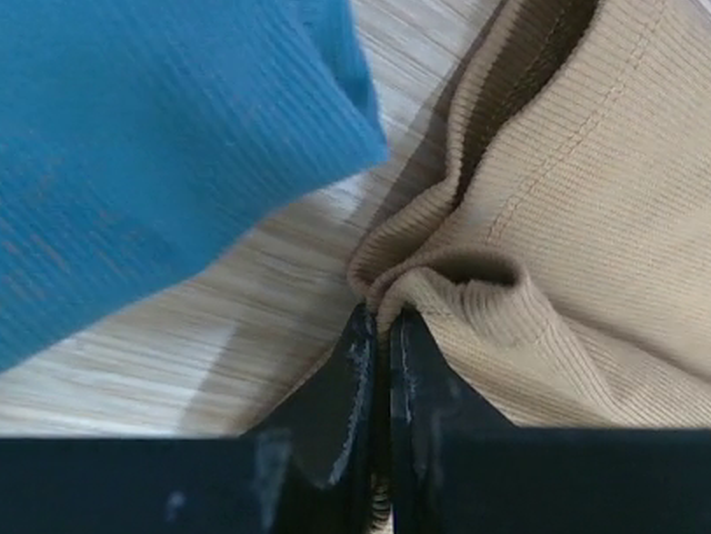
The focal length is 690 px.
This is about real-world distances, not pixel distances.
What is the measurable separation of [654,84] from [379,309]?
0.076 metres

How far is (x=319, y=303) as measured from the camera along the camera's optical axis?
0.483ft

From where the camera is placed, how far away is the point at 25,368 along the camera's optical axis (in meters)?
0.131

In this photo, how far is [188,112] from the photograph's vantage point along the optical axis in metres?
0.091

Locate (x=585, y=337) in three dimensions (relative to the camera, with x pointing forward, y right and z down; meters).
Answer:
(0.173, 0.059, 0.018)

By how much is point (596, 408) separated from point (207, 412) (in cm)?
10.2

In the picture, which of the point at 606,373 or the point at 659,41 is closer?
the point at 659,41

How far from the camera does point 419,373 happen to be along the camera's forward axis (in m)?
0.102

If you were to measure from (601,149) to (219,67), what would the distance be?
0.303ft

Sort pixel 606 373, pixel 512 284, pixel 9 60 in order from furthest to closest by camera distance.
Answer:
pixel 606 373 → pixel 512 284 → pixel 9 60

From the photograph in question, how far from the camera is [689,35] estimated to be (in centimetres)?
14.0

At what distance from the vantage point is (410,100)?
0.130 metres

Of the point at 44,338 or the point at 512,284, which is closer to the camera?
the point at 44,338

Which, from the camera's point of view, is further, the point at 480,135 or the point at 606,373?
the point at 606,373

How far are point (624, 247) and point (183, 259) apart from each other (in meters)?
0.110

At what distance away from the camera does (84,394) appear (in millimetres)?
138

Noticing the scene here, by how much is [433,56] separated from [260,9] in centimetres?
4.8

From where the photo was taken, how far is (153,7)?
8.2 centimetres

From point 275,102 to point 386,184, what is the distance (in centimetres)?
4.8

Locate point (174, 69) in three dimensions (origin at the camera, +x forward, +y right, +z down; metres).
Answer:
(0.087, -0.023, -0.025)

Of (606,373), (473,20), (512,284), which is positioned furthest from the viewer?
(606,373)

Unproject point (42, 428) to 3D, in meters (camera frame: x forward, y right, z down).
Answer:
(0.138, -0.060, 0.031)

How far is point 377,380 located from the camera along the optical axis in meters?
0.108
